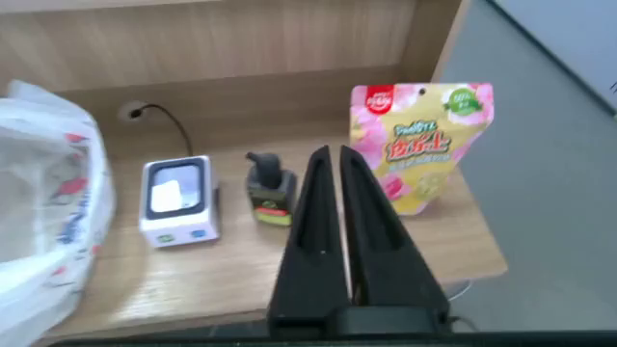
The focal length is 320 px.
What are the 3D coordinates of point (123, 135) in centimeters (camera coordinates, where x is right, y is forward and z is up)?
(-34.1, 57.8, 6.8)

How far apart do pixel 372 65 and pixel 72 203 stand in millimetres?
640

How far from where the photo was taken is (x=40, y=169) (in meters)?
0.525

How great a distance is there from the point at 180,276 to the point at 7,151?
0.342 meters

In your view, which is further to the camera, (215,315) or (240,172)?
(240,172)

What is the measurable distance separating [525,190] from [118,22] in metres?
1.621

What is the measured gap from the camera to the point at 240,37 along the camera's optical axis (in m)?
0.623

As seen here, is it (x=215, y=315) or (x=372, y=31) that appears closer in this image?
(x=215, y=315)

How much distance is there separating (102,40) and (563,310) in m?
1.608

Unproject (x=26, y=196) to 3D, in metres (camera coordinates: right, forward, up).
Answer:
(-0.452, 0.499, -0.039)

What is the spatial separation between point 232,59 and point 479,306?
1156 millimetres

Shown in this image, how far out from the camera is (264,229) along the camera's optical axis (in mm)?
470

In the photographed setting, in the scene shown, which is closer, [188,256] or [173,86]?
[188,256]

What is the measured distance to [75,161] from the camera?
52.1 cm

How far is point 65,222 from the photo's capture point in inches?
17.80

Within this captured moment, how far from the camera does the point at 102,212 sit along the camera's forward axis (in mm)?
407

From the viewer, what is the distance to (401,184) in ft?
1.404

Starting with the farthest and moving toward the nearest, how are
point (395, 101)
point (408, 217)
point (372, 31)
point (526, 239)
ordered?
point (526, 239) → point (372, 31) → point (408, 217) → point (395, 101)

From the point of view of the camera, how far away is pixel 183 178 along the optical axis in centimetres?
44.4

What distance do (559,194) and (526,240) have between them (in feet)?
1.068

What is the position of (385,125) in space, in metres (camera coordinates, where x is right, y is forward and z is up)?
(0.090, 0.370, 0.054)

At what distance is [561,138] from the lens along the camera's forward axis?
159.9cm

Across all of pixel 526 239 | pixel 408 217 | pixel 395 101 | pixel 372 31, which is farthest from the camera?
pixel 526 239
